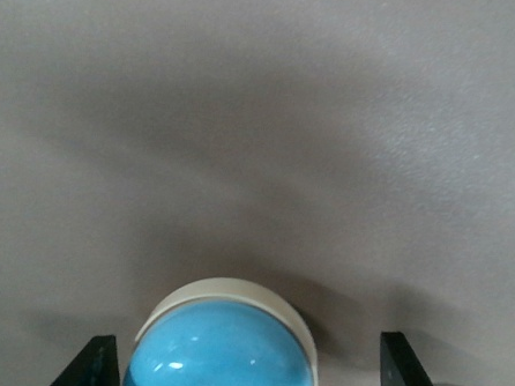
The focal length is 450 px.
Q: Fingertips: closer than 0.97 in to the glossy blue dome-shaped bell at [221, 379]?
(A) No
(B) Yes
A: A
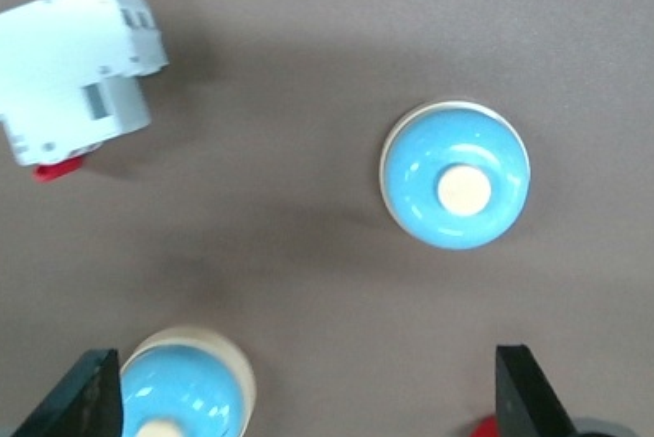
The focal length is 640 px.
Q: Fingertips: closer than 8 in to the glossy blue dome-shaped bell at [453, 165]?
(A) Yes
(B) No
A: A
